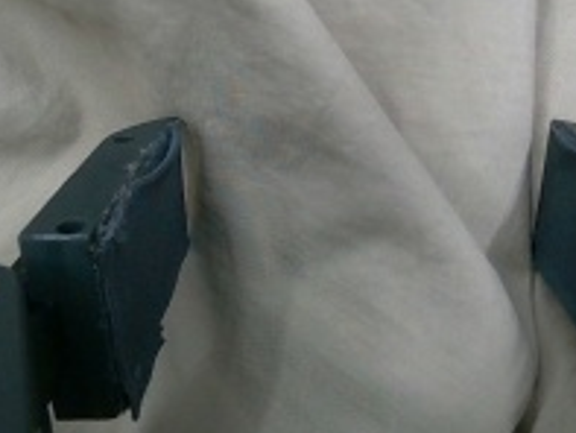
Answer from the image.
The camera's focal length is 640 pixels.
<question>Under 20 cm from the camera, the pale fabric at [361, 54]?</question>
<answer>yes</answer>
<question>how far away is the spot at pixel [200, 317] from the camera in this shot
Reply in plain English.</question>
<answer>Maybe 11.0 cm.</answer>
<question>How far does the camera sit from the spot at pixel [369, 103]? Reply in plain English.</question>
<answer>That's 10.0 cm.</answer>
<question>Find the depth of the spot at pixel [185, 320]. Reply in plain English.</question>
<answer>11.0 cm.</answer>
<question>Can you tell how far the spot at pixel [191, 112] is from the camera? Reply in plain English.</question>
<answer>10.9 cm, roughly.</answer>
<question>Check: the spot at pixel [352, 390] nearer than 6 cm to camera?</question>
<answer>no</answer>
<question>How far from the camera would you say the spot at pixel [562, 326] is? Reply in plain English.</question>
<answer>Approximately 10.1 cm.</answer>
